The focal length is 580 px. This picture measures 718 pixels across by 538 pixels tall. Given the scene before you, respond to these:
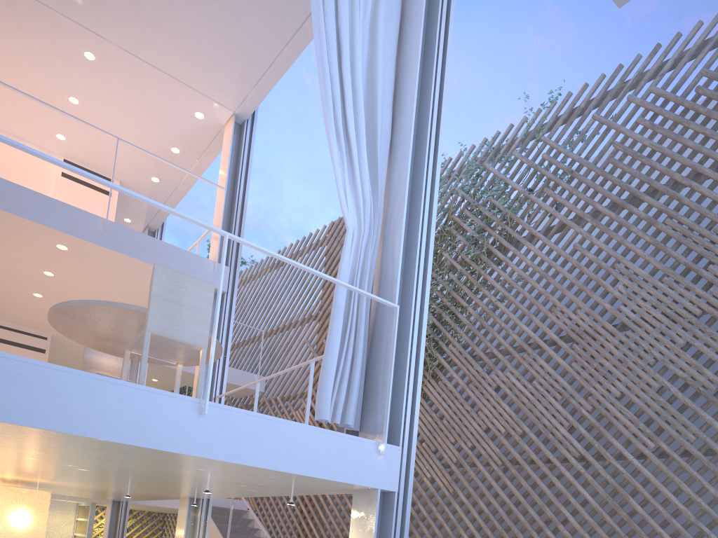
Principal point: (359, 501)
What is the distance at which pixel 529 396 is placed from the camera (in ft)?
12.1

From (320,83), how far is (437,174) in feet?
1.71

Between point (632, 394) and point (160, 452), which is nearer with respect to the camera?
point (160, 452)

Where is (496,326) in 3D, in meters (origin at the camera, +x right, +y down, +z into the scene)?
(1.36, -1.72, 5.71)

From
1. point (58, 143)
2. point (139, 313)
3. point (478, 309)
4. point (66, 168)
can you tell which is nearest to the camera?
point (66, 168)

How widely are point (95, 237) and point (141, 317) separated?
1699 millimetres

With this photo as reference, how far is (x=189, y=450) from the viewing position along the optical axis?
162 cm

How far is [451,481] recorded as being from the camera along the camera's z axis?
407 cm

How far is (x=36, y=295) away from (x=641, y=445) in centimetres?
405

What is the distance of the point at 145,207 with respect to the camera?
4.92 m

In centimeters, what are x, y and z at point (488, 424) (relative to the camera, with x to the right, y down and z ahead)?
(87, -52, 390)

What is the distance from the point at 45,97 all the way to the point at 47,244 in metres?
1.30

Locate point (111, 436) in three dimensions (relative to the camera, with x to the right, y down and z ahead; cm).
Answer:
(-64, -17, 150)

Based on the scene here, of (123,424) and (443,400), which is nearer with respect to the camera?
(123,424)

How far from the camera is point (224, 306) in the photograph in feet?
12.0

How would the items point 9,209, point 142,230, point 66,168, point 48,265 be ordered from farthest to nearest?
point 142,230 > point 48,265 > point 9,209 > point 66,168

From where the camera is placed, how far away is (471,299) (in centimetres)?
423

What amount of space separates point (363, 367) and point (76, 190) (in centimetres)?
361

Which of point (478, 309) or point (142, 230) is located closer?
point (142, 230)

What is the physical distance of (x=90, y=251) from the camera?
10.8ft

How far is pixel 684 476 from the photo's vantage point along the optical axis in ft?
13.4

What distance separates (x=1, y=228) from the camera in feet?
10.3

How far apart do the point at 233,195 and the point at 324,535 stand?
267cm
